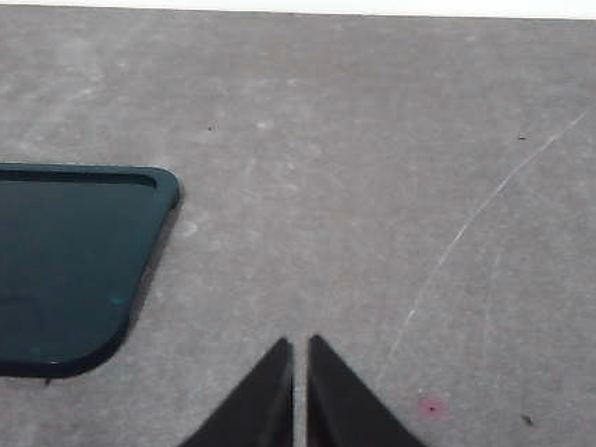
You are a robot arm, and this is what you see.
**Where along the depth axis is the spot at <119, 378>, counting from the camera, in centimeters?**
~26.5 cm

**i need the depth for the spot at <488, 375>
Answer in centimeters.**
~26.9 cm

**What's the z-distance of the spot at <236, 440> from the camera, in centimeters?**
~8.4 cm

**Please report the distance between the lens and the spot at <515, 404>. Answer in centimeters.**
~25.7 cm

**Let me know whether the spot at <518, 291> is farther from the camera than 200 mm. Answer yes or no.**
yes

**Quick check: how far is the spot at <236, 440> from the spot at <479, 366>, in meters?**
~0.210 m

